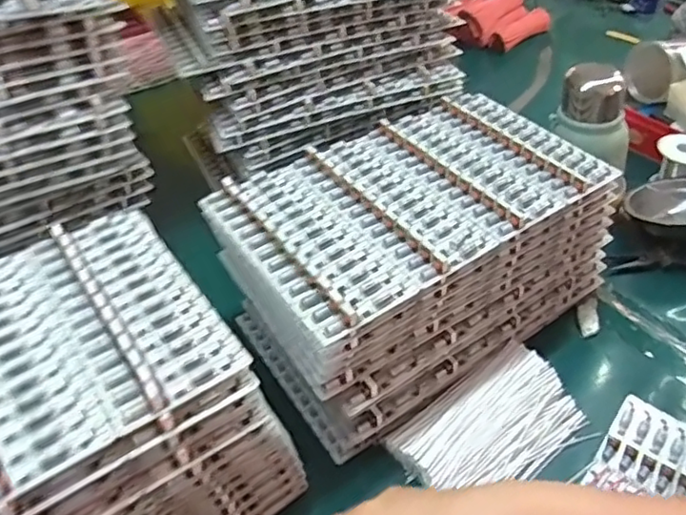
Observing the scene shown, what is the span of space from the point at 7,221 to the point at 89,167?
80 mm

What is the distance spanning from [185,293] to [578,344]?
34.2 centimetres

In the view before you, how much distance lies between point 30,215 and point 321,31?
32.5cm

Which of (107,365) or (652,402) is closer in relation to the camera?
(107,365)

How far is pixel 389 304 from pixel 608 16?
103.8 cm

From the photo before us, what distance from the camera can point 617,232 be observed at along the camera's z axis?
662mm

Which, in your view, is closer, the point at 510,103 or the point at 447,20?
the point at 447,20

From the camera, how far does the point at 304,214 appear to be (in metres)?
0.50

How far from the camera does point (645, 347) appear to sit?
545 mm

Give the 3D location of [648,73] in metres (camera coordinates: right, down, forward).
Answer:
(0.418, -0.251, 0.760)

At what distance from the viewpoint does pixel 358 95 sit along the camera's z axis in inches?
28.27

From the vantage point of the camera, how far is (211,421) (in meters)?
0.41

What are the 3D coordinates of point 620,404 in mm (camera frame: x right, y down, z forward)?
(237, 128, 500)

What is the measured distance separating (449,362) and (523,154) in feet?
0.63

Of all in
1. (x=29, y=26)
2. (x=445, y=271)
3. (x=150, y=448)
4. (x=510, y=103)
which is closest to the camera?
(x=150, y=448)

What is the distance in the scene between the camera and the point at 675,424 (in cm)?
48.3

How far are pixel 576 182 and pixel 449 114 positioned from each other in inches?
6.26

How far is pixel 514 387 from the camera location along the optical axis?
515 millimetres

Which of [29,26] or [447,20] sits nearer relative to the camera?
[29,26]

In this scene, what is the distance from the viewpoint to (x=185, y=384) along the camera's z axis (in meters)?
0.39

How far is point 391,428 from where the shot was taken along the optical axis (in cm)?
53.0

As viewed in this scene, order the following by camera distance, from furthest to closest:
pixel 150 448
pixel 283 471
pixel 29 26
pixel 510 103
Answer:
1. pixel 510 103
2. pixel 29 26
3. pixel 283 471
4. pixel 150 448

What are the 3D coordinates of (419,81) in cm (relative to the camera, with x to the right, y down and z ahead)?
(9.6, -21.6, 74.0)
